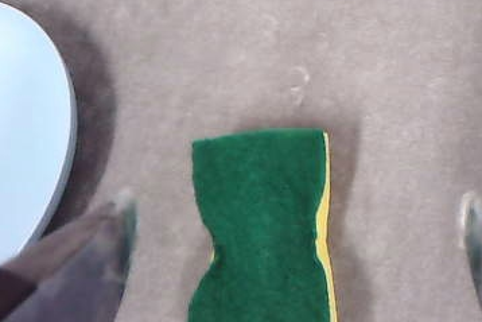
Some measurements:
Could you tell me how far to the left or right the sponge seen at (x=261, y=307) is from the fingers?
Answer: 1.6 cm to the left.
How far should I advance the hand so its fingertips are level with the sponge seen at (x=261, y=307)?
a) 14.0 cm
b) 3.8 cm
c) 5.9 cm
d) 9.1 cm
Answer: d
